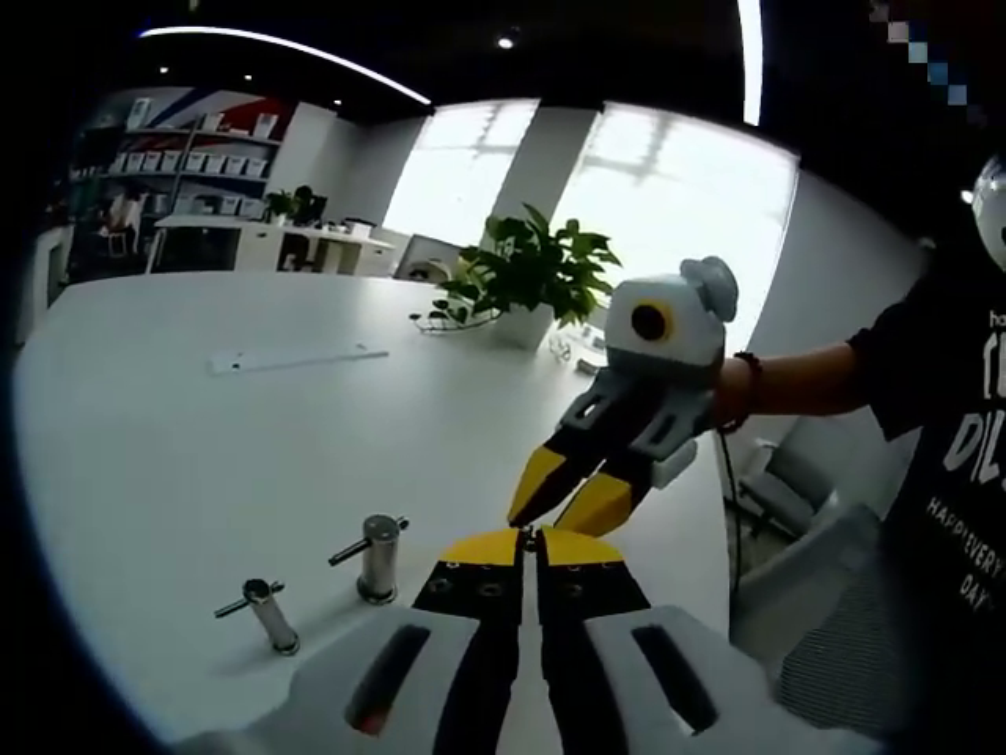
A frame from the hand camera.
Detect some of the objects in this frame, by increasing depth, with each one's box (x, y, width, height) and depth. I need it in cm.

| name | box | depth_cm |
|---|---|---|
| green potted plant | [428, 203, 193, 148] | 75.2 |
| gray chair | [739, 440, 97, 98] | 149.9 |
| white desk | [148, 214, 247, 61] | 184.0 |
| green potted plant | [266, 190, 33, 35] | 213.0 |

